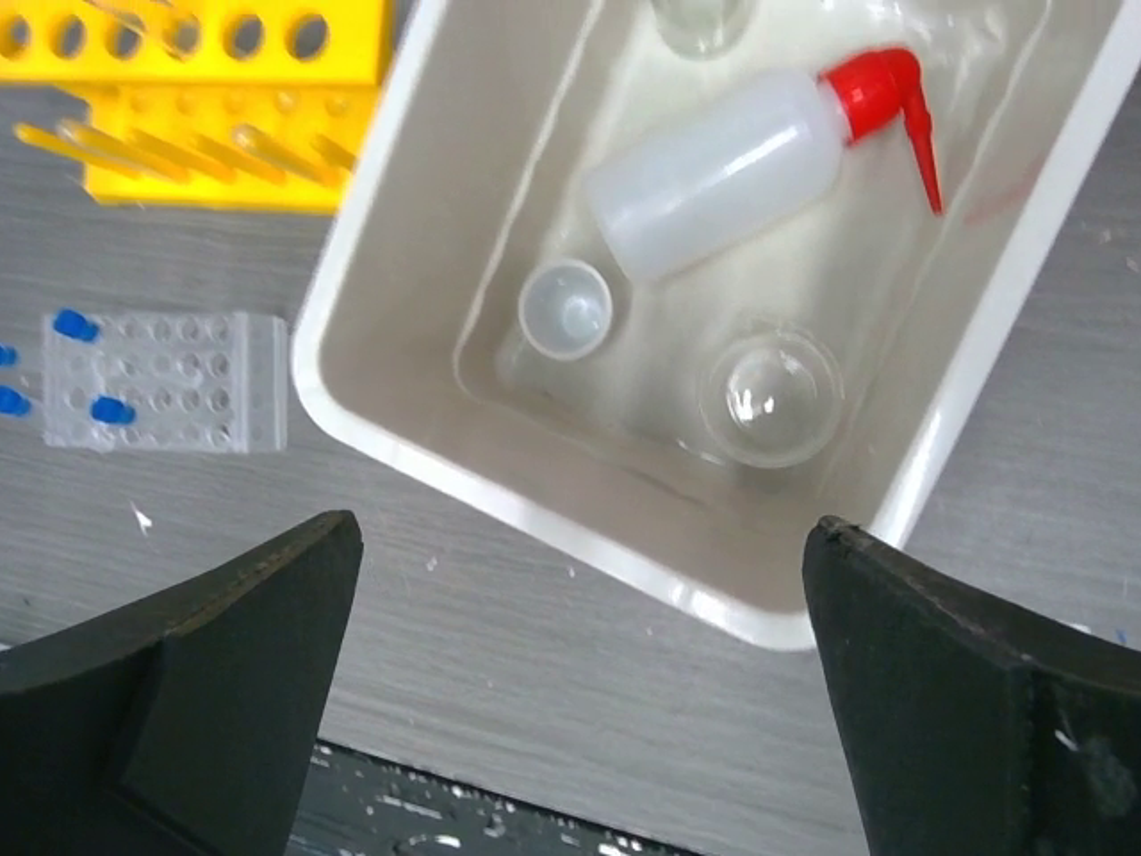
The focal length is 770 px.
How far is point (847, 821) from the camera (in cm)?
37.5
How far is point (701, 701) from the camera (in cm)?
39.0
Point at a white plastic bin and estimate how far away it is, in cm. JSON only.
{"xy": [533, 81], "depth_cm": 33.0}
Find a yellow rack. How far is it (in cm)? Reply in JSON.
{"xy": [223, 84], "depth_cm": 34.2}
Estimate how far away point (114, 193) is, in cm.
44.3
